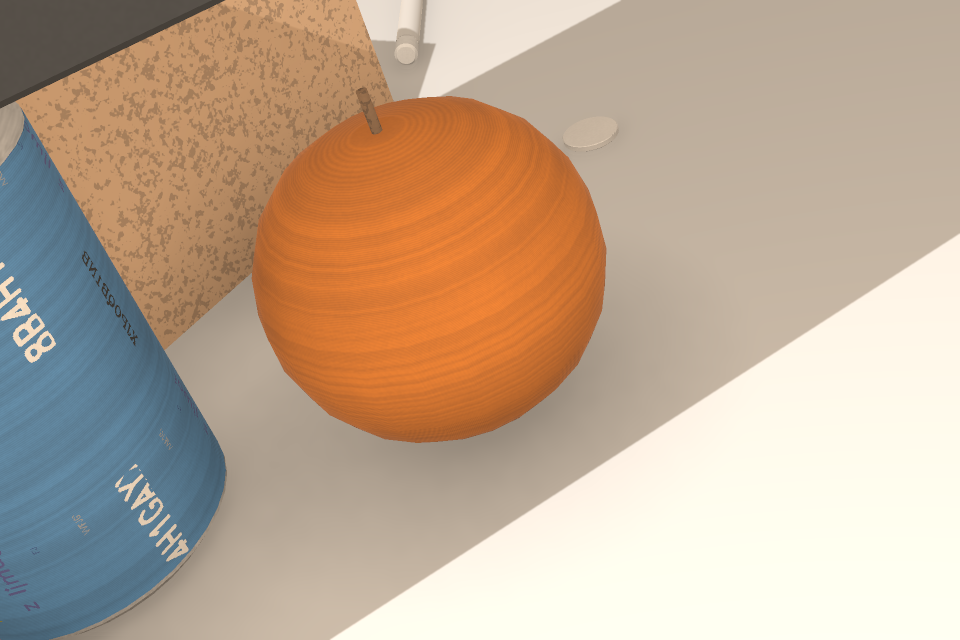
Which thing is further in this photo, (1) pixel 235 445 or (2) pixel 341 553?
(1) pixel 235 445

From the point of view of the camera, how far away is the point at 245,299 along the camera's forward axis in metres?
0.363

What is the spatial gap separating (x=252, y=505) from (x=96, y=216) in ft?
0.325

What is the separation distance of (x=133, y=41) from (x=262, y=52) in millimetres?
238

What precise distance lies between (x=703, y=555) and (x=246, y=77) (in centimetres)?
20.9

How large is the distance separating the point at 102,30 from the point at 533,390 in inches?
5.77

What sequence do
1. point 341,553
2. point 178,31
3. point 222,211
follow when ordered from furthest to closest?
point 222,211 > point 178,31 > point 341,553

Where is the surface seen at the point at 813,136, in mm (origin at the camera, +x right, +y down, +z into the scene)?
(98, -54, 343)

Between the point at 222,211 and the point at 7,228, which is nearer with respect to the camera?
the point at 7,228

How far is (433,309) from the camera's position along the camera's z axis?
0.236 meters

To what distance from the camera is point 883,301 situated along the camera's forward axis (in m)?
0.279

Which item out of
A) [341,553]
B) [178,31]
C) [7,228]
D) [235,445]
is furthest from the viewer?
[178,31]

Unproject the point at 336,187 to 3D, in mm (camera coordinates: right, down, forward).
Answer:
(-30, -28, 244)

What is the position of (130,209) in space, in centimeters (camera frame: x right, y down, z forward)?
(-10.1, -3.2, 33.5)

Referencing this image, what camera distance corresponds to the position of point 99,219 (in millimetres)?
328

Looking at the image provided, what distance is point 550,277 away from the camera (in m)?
0.245

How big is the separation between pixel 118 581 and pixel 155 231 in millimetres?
119

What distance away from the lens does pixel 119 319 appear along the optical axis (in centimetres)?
25.4

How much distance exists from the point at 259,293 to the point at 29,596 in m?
0.083

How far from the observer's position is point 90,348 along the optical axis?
0.799 feet

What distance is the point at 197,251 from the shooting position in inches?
14.02

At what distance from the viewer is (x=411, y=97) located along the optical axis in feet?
1.448
